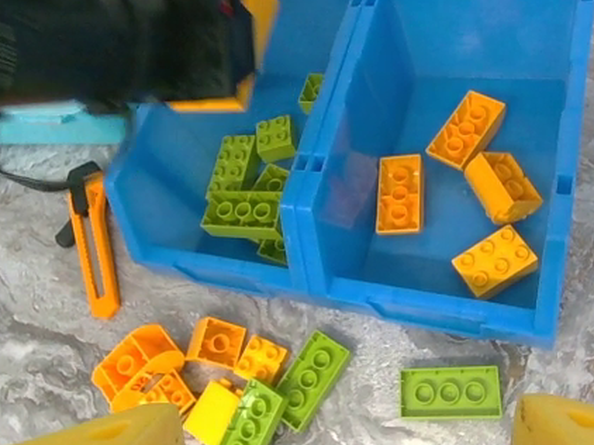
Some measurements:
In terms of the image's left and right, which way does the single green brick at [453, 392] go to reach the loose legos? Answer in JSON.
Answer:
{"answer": "left"}
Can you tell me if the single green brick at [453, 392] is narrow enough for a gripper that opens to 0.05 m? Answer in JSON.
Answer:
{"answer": true}
